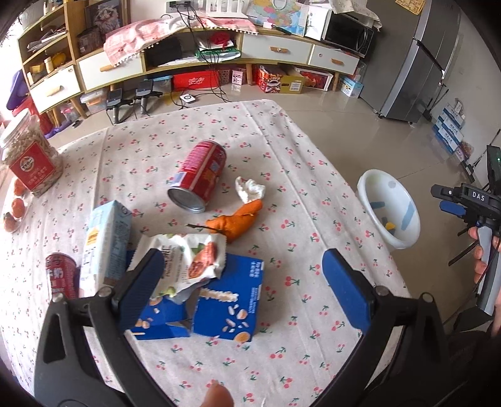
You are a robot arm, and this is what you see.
Question: Give me the depth of the tabletop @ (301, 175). I need it in inches.
Answer: roughly 11.6 inches

Question: how wide the tipped red can is (inches)?
Answer: roughly 1.9 inches

Question: Between the white bin and the orange peel, what's closest to the camera?
Answer: the orange peel

Question: Depth estimate for the flattened blue box, please. I need it in inches.
Answer: roughly 6.6 inches

Question: Say which is more distant from the camera: the torn snack wrapper or the crumpled tissue.
Answer: the crumpled tissue

Question: Please determine how far apart the tipped red can @ (200, 175) and the flattened blue box @ (225, 301) are. I need it in inches.
Answer: roughly 5.5 inches

Question: Give me a length estimate for the tipped red can. I need it in inches.
Answer: roughly 3.8 inches

